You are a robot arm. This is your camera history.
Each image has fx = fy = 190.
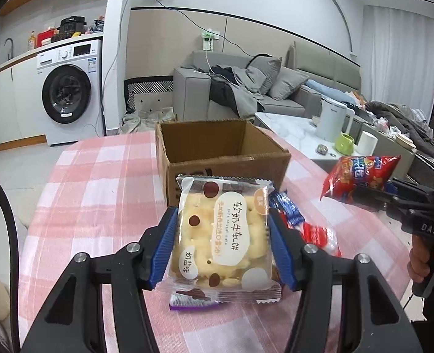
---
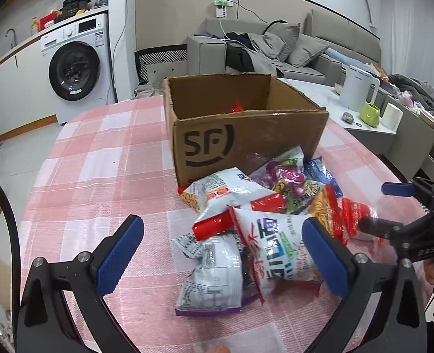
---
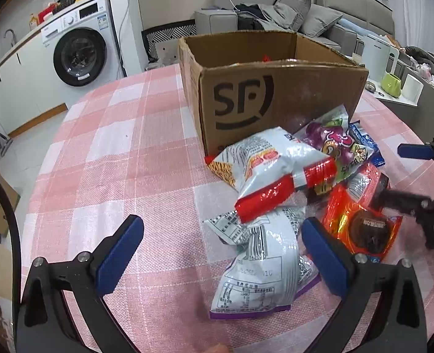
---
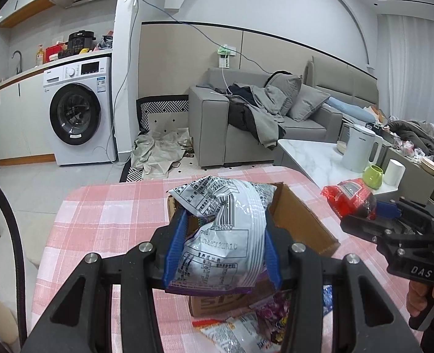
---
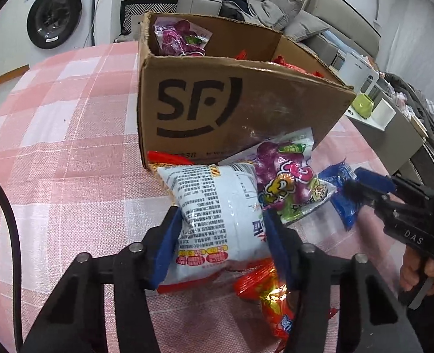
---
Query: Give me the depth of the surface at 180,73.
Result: 0.11 m
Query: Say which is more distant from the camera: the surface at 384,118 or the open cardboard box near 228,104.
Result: The surface at 384,118
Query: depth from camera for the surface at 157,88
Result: 0.12 m
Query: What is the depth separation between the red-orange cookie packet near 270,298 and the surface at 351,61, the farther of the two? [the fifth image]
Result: 0.69 m
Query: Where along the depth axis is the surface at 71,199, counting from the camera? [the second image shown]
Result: 0.24 m
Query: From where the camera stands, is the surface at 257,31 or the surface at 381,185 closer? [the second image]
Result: The surface at 381,185
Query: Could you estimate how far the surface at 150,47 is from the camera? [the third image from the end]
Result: 2.01 m
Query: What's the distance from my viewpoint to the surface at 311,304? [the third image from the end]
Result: 0.13 m
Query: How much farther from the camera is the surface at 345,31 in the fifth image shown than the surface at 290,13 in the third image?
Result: 0.57 m
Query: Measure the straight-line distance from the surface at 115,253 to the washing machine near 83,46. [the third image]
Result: 2.00 m
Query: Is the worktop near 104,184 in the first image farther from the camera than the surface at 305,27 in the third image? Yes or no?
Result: No
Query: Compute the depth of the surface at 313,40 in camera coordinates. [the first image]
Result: 2.52 m
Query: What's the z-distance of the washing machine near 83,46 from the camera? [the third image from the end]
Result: 1.11 m
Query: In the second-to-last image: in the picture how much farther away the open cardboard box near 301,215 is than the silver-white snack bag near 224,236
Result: 0.27 m
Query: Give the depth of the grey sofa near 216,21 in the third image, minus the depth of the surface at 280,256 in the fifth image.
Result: 1.22 m
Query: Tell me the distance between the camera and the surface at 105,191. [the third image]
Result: 0.21 m
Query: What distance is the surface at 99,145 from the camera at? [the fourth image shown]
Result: 1.81 m
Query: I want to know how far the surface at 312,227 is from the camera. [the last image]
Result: 0.18 m
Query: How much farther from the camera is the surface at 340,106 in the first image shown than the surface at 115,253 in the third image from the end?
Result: 1.03 m
